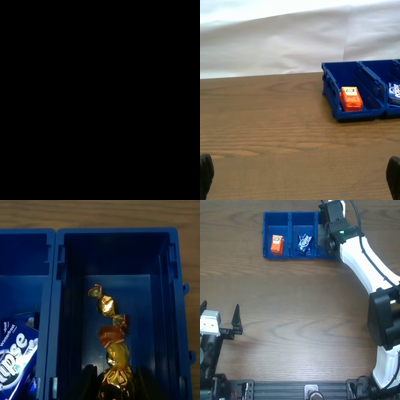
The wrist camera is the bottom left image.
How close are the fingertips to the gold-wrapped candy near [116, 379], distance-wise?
16mm

